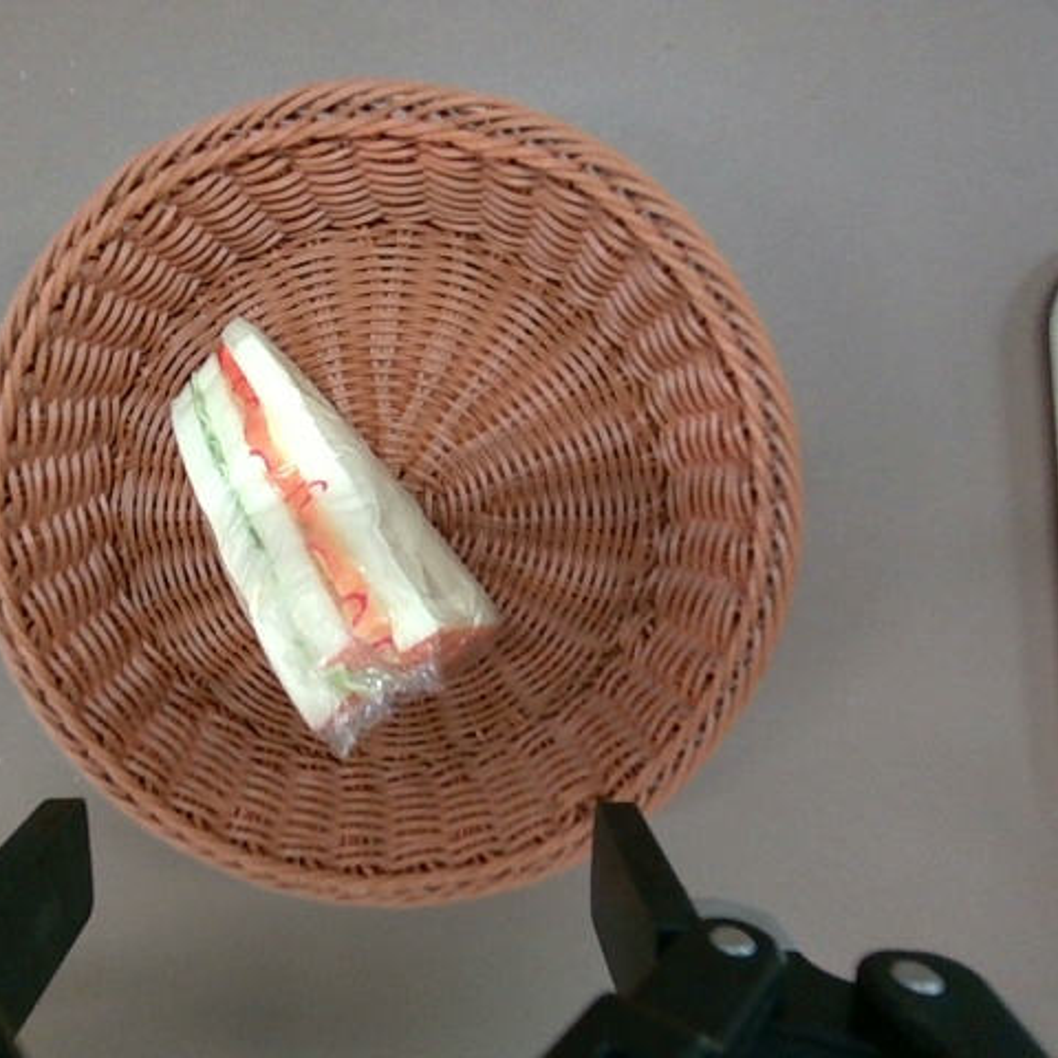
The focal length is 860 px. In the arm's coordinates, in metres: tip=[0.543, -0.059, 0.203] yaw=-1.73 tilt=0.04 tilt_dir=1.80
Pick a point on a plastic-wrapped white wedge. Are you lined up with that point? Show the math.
Plastic-wrapped white wedge: pixel (364, 607)
Where the gripper would land: (375, 688)
Offset right in the picture ≈ -0.002 m
Offset up in the picture ≈ 0.021 m
Picture right, in the arm's axes = (cos(yaw), sin(yaw)) = (cos(-1.73), sin(-1.73)) = (-0.159, -0.987)
Picture up, in the arm's axes = (-sin(yaw), cos(yaw)) = (0.987, -0.159)
Move = offset right × picture right + offset up × picture up = -0.002 × (-0.159, -0.987) + 0.021 × (0.987, -0.159) = (0.021, -0.001) m
New position = tip + move = (0.543, -0.059) + (0.021, -0.001) = (0.564, -0.060) m
Distance to move = √(0.021² + (-0.001)²) = 0.021 m
Lined up (within 0.02 m)? 0.021 ≥ 0.02, so no
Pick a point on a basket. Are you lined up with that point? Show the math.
Basket: pixel (497, 296)
Where the gripper would land: (375, 688)
Offset right in the picture ≈ 0.040 m
Offset up in the picture ≈ 0.113 m
Picture right, in the arm's axes = (cos(yaw), sin(yaw)) = (cos(-1.73), sin(-1.73)) = (-0.159, -0.987)
Picture up, in the arm's axes = (-sin(yaw), cos(yaw)) = (0.987, -0.159)
Move = offset right × picture right + offset up × picture up = 0.040 × (-0.159, -0.987) + 0.113 × (0.987, -0.159) = (0.105, -0.057) m
New position = tip + move = (0.543, -0.059) + (0.105, -0.057) = (0.648, -0.116) m
Distance to move = √(0.105² + (-0.057)²) = 0.119 m
Lined up (within 0.02 m)? 0.119 ≥ 0.02, so no
